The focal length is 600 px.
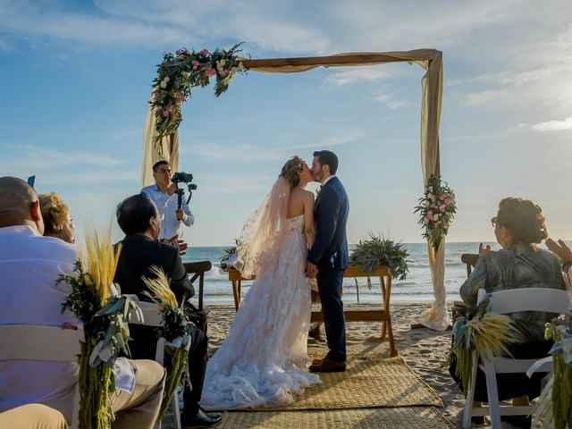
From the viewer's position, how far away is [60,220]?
3.48 meters

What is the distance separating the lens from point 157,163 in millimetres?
7309

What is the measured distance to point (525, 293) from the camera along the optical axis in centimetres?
337

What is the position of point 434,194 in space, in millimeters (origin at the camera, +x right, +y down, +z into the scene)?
(1938, -262, 7758)

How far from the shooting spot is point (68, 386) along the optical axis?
2283 mm

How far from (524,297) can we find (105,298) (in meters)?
2.33

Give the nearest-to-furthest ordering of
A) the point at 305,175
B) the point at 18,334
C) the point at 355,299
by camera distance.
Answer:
the point at 18,334
the point at 305,175
the point at 355,299

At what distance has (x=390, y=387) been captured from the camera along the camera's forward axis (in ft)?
16.9

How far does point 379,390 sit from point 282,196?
6.86 ft

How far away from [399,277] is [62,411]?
5.00 metres

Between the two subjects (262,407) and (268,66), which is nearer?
(262,407)

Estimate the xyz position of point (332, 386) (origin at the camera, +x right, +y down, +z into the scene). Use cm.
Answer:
(40, 151, 521)

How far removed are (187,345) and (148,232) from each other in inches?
35.6

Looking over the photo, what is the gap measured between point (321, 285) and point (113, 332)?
12.9ft

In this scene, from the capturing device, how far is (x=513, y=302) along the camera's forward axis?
338 cm

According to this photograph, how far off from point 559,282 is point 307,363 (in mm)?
2673

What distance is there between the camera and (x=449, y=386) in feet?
17.1

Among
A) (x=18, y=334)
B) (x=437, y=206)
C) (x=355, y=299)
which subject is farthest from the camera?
(x=355, y=299)

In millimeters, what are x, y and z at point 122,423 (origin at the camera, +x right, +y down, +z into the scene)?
(-735, 940, 2684)

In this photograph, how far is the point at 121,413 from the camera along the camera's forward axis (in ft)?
8.81

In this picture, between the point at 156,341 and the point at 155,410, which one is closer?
the point at 155,410

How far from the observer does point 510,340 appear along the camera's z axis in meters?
3.36

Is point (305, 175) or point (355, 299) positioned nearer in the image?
point (305, 175)
